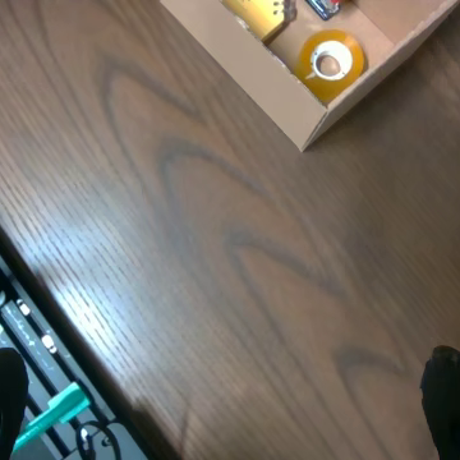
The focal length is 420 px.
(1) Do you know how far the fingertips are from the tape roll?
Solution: Looks like 13.2 in.
